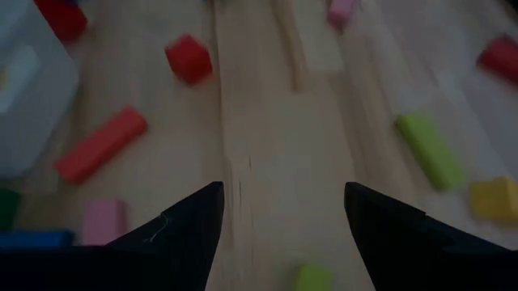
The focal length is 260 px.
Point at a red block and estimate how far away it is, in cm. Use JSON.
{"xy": [95, 149], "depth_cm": 21.5}
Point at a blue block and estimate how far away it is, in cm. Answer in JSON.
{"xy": [19, 238], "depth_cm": 18.2}
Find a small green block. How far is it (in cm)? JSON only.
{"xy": [10, 197], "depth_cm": 19.8}
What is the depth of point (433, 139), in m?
0.233
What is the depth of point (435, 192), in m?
0.227
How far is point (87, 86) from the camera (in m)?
0.257
